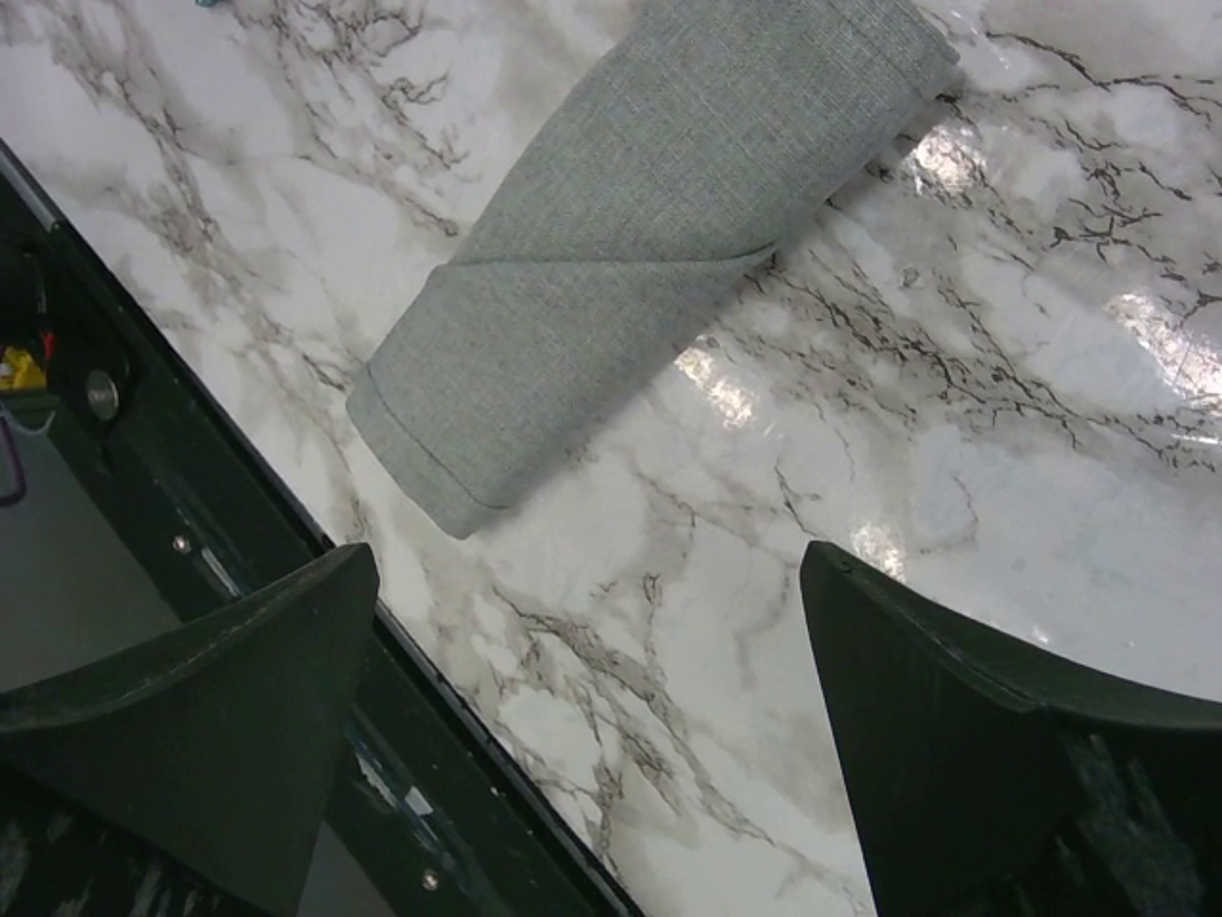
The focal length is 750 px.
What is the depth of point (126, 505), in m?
0.460
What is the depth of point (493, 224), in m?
0.278
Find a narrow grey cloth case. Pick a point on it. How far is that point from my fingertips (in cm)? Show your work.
Where the fingertips would meet: at (585, 562), depth ≈ 14.9 cm
Narrow grey cloth case: at (732, 113), depth ≈ 22.9 cm
Forward = object depth - fingertip depth = 22.9 - 14.9 = 8.0 cm
Right of the fingertips ≈ 4.2 cm
Down from the fingertips ≈ -12.7 cm
Straight-line distance = √(forward² + right² + down²) = √(8.0² + 4.2² + (-12.7)²) = 15.6 cm
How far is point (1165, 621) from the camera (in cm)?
22.6
